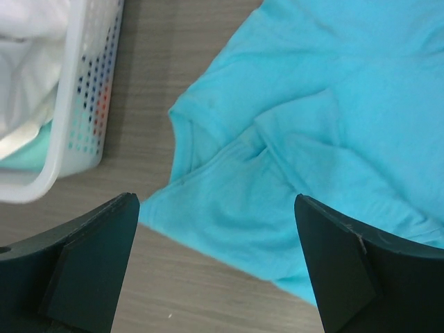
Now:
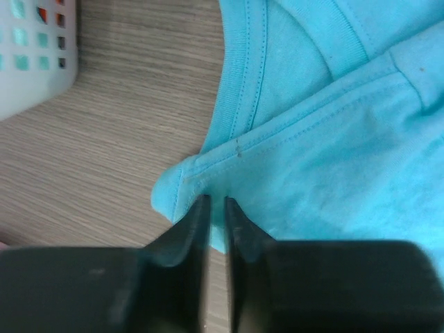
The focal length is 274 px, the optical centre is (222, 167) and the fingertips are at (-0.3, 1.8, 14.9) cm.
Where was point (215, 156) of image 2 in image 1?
[171, 186]
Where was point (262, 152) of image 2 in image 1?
[195, 183]
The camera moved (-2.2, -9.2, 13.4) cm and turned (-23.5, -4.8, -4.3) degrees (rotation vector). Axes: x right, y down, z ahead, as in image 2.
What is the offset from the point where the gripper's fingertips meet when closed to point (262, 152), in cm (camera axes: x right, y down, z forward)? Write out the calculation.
Match in image 1: (195, 183)
Lens distortion: small
With the camera's turn undone = (195, 183) rotated by (23.5, 4.8, 4.3) degrees = (221, 65)
Parallax in y = 65 - 152 = -87 px
Pixels from centre = 65 - 167 = -102 px
Depth = (focal length × move down - pixels from centre × move ahead) / parallax = (274 × (-9.2) - (-102) × 13.4) / (-87) = (-2520.8 - (-1366.8)) / (-87) = -1154 / (-87) = 13.3 cm
Right of the camera = (x - centre x) × depth / focal length = (262 - 222) × 13.3 / 274 = 1.9 cm
Down from the camera = (y - centre y) × depth / focal length = (152 - 167) × 13.3 / 274 = -0.7 cm
Offset = (right, down, depth) - fingertips = (1.9, -0.7, 13.3) - (-0.3, 1.8, 14.9) = (2.2, -2.5, -1.6) cm
Is that point where the fingertips would close? no
